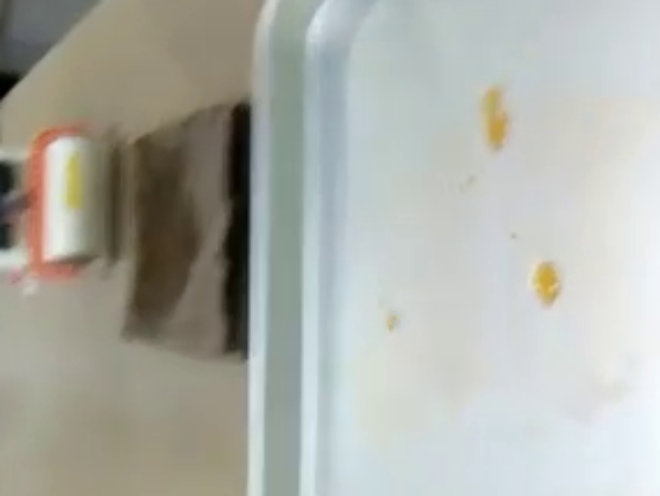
**Question:** Which has the larger distance to the camera, the surface at (211,316) or the surface at (385,473)?
**Answer:** The surface at (211,316) is the more distant one.

**Question:** Which of the surface at (517,137) and the surface at (651,362) is at the front, depth-wise?
**Answer:** Going with the surface at (651,362).

**Question:** From where this photo was taken, how far away is the surface at (63,418)? [cm]
**Answer:** Close to 80.7 cm.

**Question:** If you stretched a string from the surface at (485,170) straight to the surface at (63,418), how long would it be? [cm]
**Answer:** It comes to 58.7 cm.

**Question:** distance camera the surface at (485,170)
[cm]
**Answer:** It's 36.9 cm away.

**Question:** Tell me how far into the scene the surface at (371,358) sits, measured from the camera. [cm]
**Answer:** 42.2 cm or so.

